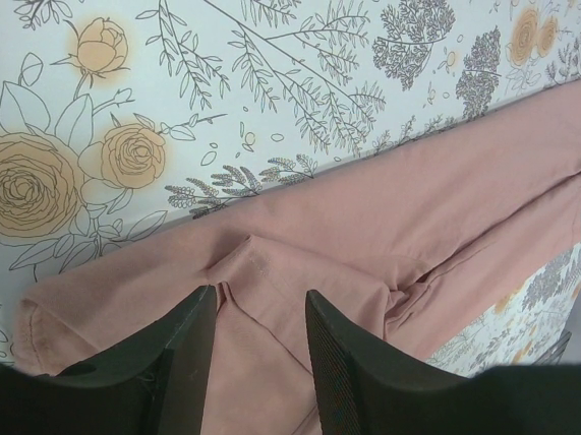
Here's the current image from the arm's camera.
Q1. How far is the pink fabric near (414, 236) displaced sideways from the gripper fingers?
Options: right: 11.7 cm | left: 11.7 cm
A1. right: 11.7 cm

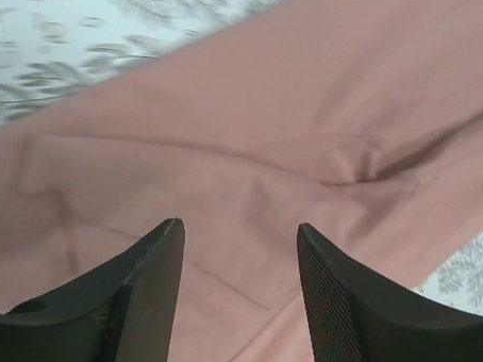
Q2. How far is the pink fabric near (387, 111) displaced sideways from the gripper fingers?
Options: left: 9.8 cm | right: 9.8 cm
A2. right: 9.8 cm

